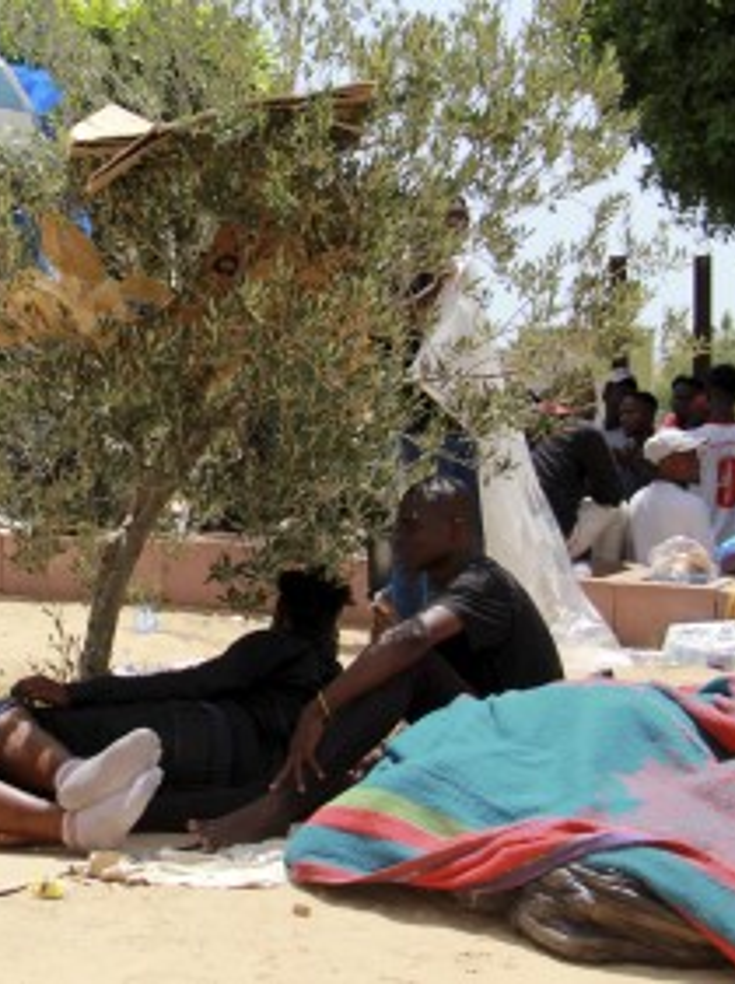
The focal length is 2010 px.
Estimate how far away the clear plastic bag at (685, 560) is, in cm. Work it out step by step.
Edges: (645, 563), (716, 570)
Real size ≈ 33.5 cm
Size in pixels = √((716 - 645)² + (570 - 563)²) = 71 px
Distance = focal length × real size / size in pixels = 2010 × 33.5 / 71 = 948.4 cm
